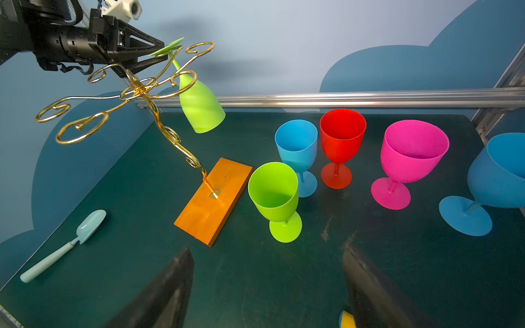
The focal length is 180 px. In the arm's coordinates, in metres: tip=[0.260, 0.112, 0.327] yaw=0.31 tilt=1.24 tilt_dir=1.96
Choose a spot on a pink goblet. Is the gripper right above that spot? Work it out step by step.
Pink goblet: pixel (416, 142)
Spot straight below the gripper: (303, 313)
Gap right in the picture ≈ 0.245 m
Gap up in the picture ≈ 0.206 m
Picture right, in the arm's axes = (cos(yaw), sin(yaw)) = (cos(0.31), sin(0.31)) = (0.952, 0.305)
Picture up, in the arm's axes = (-sin(yaw), cos(yaw)) = (-0.305, 0.952)
Move = gap right · picture right + gap up · picture up = 0.245 · (0.952, 0.305) + 0.206 · (-0.305, 0.952) = (0.170, 0.271) m
Target = tip + move = (0.260, 0.112) + (0.170, 0.271) = (0.430, 0.383) m
Distance to move = √(0.170² + 0.271²) = 0.320 m
Lined up (within 0.02 m)? 0.320 ≥ 0.02, so no
